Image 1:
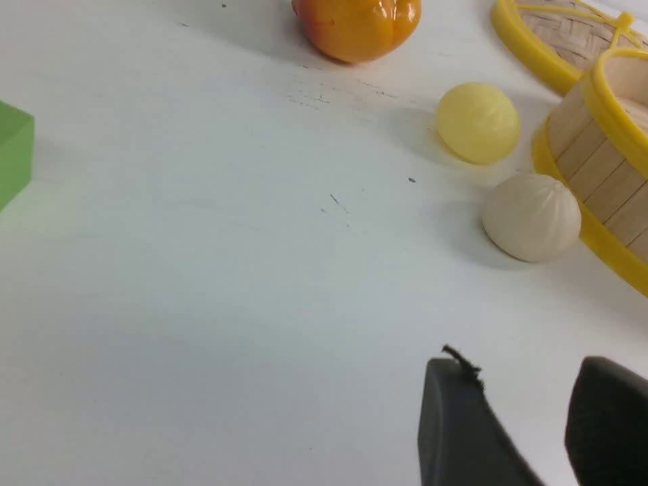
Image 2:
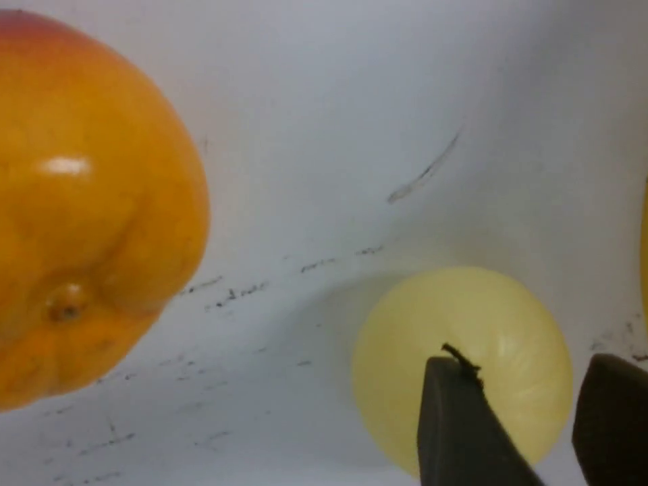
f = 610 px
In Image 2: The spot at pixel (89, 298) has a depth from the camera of 11.7 centimetres.
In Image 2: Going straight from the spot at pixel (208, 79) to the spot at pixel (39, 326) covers 8.3 centimetres.
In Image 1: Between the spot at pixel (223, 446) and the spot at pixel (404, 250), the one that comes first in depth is the spot at pixel (223, 446).
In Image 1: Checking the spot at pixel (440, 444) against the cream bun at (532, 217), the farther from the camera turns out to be the cream bun at (532, 217).
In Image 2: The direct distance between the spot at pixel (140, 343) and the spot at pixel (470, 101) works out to 11.4 centimetres.
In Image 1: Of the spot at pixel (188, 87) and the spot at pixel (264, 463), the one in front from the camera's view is the spot at pixel (264, 463).
